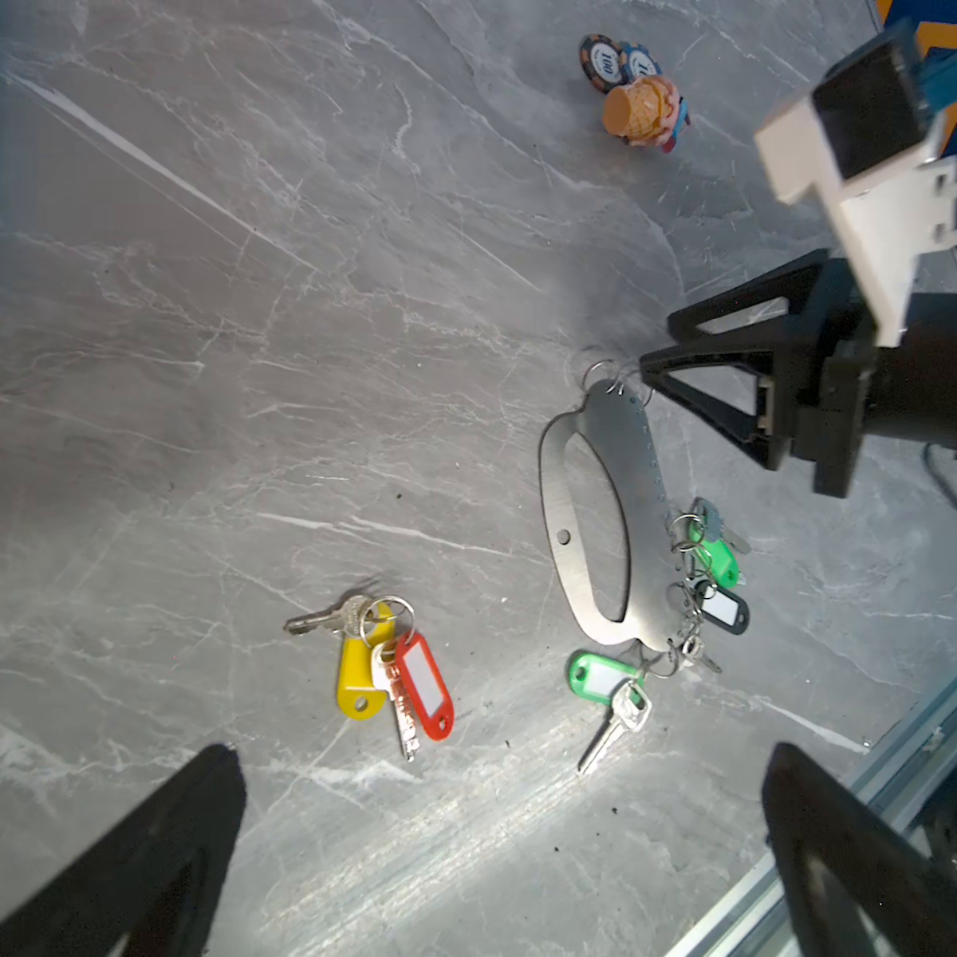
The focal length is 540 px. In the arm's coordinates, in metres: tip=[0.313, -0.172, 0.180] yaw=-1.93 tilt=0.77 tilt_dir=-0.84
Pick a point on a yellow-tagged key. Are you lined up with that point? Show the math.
Yellow-tagged key: at (360, 699)
Going straight down, the gripper lands at: (346, 663)
Gap right in the image ≈ 0.007 m
Gap up in the image ≈ -0.016 m
Image right, in the arm's axes = (cos(yaw), sin(yaw)) = (cos(-1.93), sin(-1.93)) = (-0.352, -0.936)
Image up, in the arm's axes = (-sin(yaw), cos(yaw)) = (0.936, -0.352)
Move = gap right × image right + gap up × image up = 0.007 × (-0.352, -0.936) + (-0.016) × (0.936, -0.352) = (-0.017, -0.001) m
Goal = tip + move = (0.313, -0.172) + (-0.017, -0.001) = (0.296, -0.173) m
Length of the move = √((-0.017)² + (-0.001)²) = 0.017 m
Lined up (within 0.02 m)? 0.017 < 0.02, so yes
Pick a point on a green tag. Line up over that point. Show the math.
Green tag: at (599, 672)
Going straight down, the gripper lands at: (346, 663)
Gap right in the image ≈ 0.135 m
Gap up in the image ≈ -0.013 m
Image right, in the arm's axes = (cos(yaw), sin(yaw)) = (cos(-1.93), sin(-1.93)) = (-0.352, -0.936)
Image up, in the arm's axes = (-sin(yaw), cos(yaw)) = (0.936, -0.352)
Move = gap right × image right + gap up × image up = 0.135 × (-0.352, -0.936) + (-0.013) × (0.936, -0.352) = (-0.060, -0.122) m
Goal = tip + move = (0.313, -0.172) + (-0.060, -0.122) = (0.253, -0.294) m
Length of the move = √((-0.060)² + (-0.122)²) = 0.136 m
Lined up before moving (within 0.02 m)? 0.136 ≥ 0.02, so no
